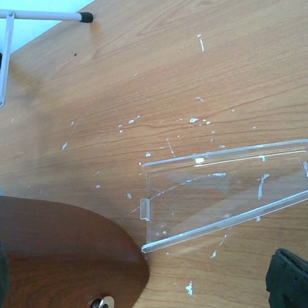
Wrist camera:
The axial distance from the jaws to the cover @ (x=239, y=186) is 10.7 centimeters.
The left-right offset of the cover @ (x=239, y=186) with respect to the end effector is 7.7 centimeters right.
